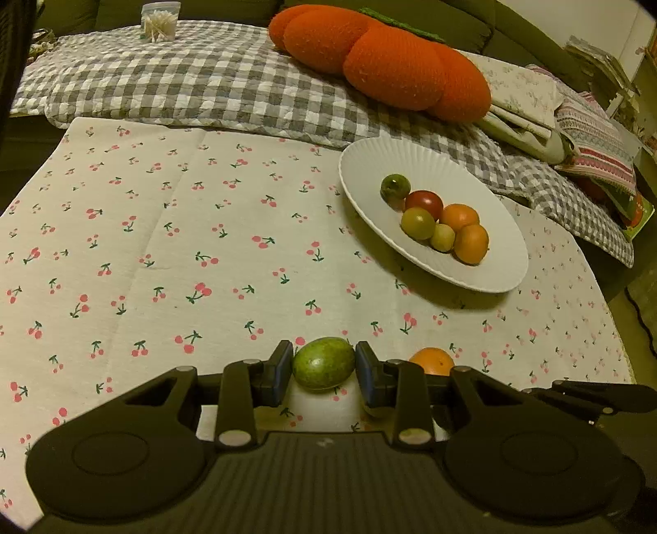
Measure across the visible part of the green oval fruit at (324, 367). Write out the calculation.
Real size ≈ 2.8 cm
Opposite edges: (316, 339), (331, 390)
Apparent size = √((331 − 316)² + (390 − 339)²) = 53 px
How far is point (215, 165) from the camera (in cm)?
27.3
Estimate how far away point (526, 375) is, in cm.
21.7
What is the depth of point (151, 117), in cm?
27.7
